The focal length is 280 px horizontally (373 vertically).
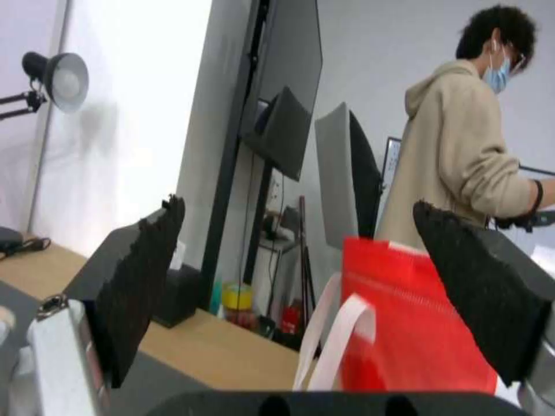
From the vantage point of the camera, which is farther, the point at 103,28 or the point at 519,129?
the point at 519,129

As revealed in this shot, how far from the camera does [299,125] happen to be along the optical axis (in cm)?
137.1

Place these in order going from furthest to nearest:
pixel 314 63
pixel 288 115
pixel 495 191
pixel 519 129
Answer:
pixel 519 129, pixel 314 63, pixel 288 115, pixel 495 191

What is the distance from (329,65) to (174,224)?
127.38 inches

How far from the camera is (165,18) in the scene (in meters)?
0.895

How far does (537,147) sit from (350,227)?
208.9 cm

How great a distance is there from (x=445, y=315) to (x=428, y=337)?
0.017 metres

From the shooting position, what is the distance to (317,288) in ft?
9.991

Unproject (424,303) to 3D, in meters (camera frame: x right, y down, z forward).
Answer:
(0.101, 0.049, 0.197)

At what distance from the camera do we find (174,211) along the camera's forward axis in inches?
4.73

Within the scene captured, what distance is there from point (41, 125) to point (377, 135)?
2687 mm

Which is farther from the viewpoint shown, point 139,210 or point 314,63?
point 314,63

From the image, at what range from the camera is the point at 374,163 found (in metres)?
1.861

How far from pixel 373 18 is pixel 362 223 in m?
2.028

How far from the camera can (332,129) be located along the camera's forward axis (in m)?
1.804

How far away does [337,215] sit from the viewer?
188.9cm

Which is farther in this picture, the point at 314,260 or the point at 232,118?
the point at 314,260

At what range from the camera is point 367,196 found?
1.811m

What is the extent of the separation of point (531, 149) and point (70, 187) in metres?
3.375

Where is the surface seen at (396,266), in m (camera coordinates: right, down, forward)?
(0.089, 0.032, 0.213)

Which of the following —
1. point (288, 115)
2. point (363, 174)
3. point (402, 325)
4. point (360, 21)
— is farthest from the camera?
point (360, 21)

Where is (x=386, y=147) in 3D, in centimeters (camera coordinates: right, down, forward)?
(101.3, -44.2, 266.8)

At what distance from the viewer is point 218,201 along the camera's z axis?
98.5cm
